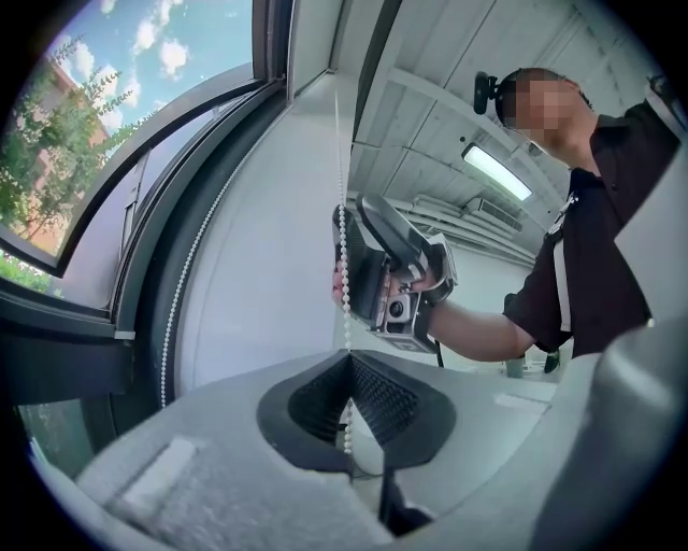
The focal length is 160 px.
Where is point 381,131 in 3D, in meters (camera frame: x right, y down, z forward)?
(0.340, -1.299, 1.178)

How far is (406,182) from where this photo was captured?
1697 mm

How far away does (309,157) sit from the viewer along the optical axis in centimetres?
31.0

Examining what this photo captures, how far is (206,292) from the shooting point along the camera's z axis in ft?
0.654

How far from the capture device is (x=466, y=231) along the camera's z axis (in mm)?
1957

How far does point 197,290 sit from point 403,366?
0.921ft

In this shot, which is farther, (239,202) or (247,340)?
(239,202)

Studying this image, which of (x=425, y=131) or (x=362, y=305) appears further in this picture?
(x=425, y=131)

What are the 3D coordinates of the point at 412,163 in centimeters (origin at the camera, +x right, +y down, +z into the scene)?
(72.3, -117.9, 144.5)

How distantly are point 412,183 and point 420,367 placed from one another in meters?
2.124

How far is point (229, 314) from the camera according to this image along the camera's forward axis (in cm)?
19.9

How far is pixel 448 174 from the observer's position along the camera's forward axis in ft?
4.844

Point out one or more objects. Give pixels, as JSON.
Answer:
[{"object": "bead chain", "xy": [343, 248]}]

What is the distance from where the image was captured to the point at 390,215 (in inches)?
5.80

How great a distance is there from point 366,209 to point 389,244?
0.043 metres

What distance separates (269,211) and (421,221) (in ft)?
6.683

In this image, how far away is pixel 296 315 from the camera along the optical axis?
0.713 feet
